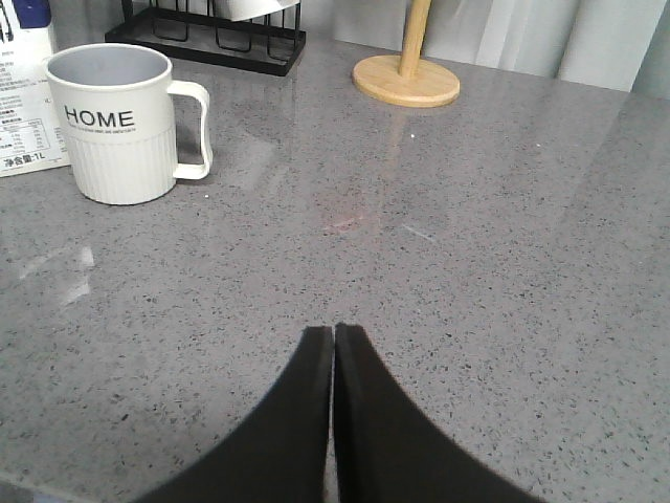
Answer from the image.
Question: Of the surface at (298, 469) and the surface at (443, 195), which has the smaller depth? Format: JSON
Answer: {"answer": "surface at (298, 469)"}

Question: Estimate how far from the lens the surface at (655, 434) is. Answer in inches. Roughly is fine. Format: JSON
Answer: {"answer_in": 11}

Question: What is the distance between the camera and the surface at (284, 125), in inches? Roughly is fine. Format: JSON
Answer: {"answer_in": 21}

Question: I want to know how far the surface at (551, 324) is from the camera. Answer in inches. Roughly is fine. Format: JSON
Answer: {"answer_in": 14}

Question: depth of the surface at (659, 227)
Answer in inches. Roughly is fine. Format: JSON
Answer: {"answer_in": 18}

